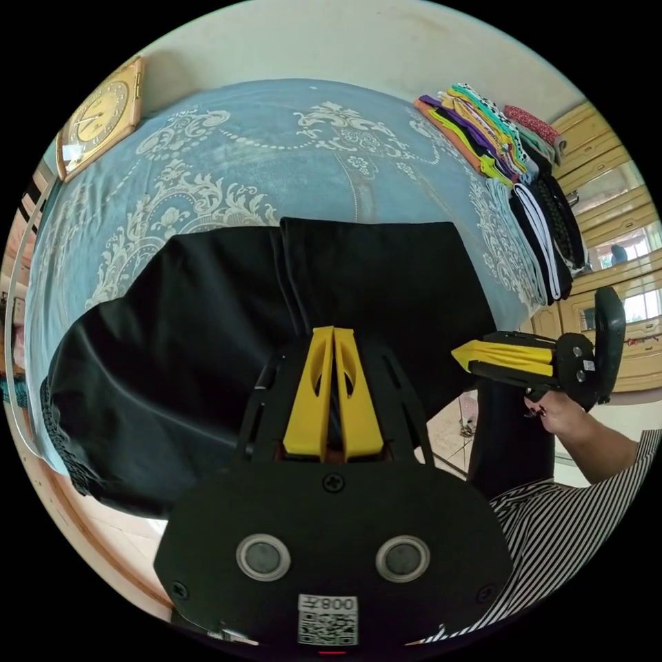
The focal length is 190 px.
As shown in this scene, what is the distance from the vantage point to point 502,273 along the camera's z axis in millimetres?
379

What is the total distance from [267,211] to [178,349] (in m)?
0.23

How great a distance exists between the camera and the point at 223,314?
0.653 ft

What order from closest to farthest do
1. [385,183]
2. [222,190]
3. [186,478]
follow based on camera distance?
[186,478] → [222,190] → [385,183]

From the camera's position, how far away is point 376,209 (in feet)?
0.97

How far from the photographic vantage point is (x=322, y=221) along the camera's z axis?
23.8cm

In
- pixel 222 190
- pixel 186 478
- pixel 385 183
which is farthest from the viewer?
pixel 385 183

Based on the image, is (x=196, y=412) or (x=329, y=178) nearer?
(x=196, y=412)

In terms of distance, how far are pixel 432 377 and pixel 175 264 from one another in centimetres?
37.9

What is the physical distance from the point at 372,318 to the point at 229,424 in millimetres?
214

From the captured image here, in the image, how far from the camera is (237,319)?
202 millimetres

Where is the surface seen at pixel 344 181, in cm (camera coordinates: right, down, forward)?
(2.1, -28.5, 28.9)

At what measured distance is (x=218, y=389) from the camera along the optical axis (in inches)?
7.55

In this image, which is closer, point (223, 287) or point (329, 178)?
point (223, 287)

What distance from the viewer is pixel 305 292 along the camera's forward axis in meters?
0.22

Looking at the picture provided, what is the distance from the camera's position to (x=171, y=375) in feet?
0.57

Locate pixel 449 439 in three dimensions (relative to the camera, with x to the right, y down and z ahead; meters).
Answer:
(0.721, 0.636, 0.965)

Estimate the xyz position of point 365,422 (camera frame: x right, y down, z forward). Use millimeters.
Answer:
(13, 33, 69)

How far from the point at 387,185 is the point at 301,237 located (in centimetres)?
25.6

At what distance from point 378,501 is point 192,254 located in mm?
279

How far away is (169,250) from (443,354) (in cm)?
41.2

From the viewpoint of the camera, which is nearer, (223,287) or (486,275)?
(223,287)

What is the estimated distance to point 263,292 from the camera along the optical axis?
0.21 m
